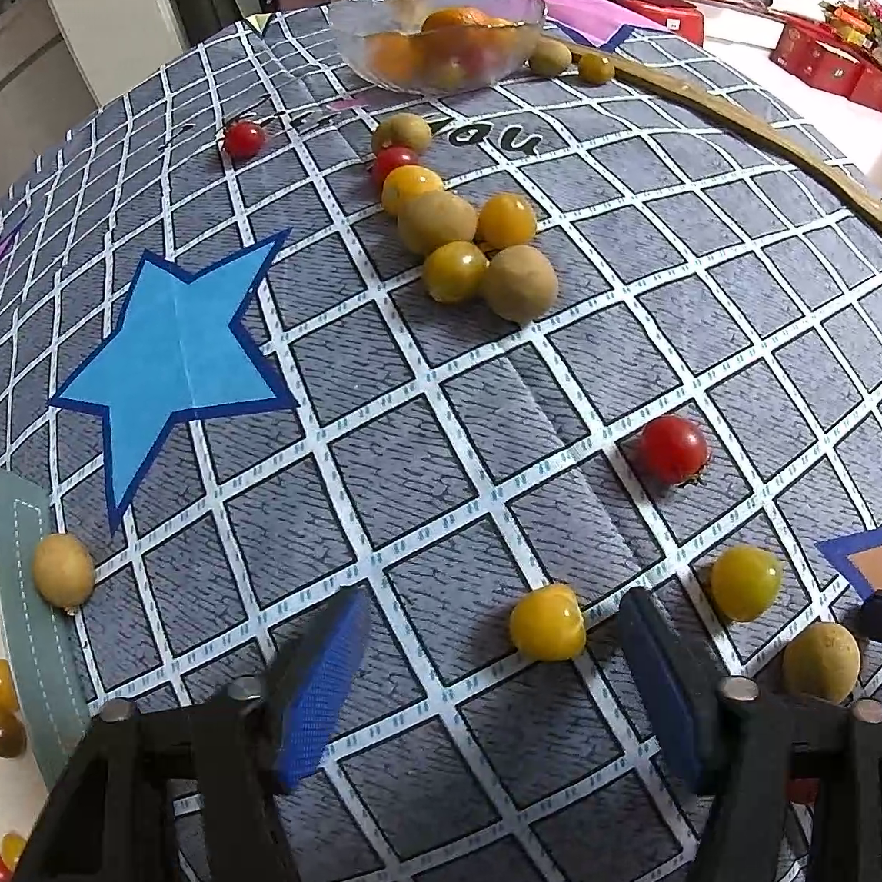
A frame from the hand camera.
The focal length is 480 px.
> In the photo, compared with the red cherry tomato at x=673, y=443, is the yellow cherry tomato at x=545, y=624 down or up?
Down.
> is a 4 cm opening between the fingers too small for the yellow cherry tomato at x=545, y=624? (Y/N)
N.
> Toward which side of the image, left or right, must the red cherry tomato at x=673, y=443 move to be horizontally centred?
Left.
